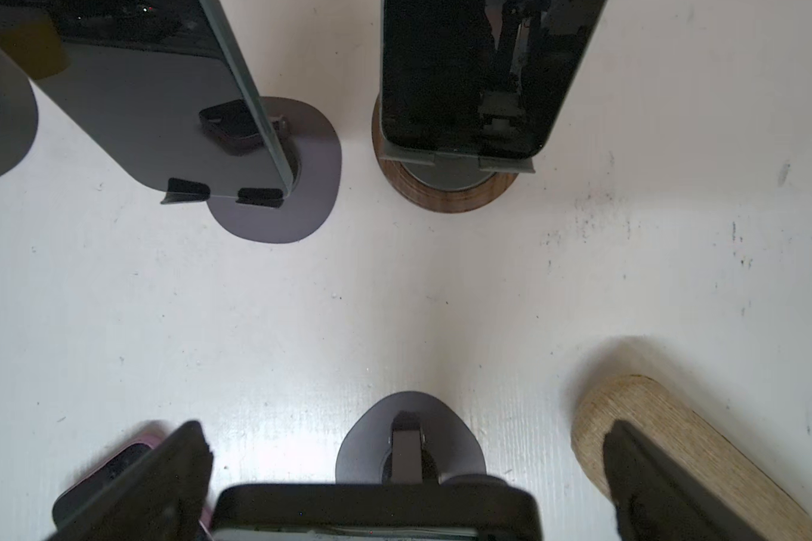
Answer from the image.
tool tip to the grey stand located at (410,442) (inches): 5.5
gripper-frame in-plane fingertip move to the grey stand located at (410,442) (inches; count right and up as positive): (0.2, -4.4)
